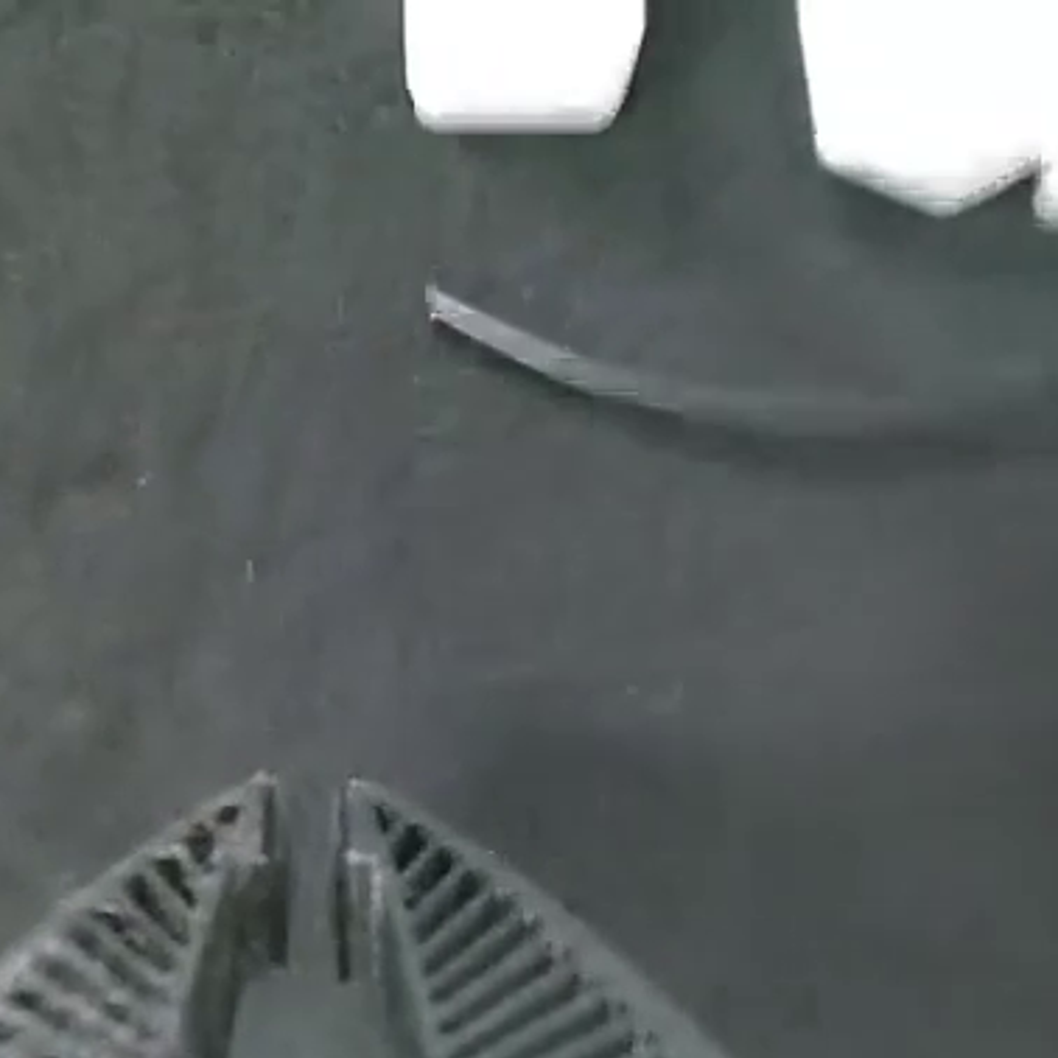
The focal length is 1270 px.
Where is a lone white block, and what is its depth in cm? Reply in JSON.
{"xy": [522, 65], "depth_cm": 17.0}
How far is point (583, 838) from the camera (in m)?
0.15
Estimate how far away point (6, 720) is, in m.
0.16
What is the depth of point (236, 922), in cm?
11.6
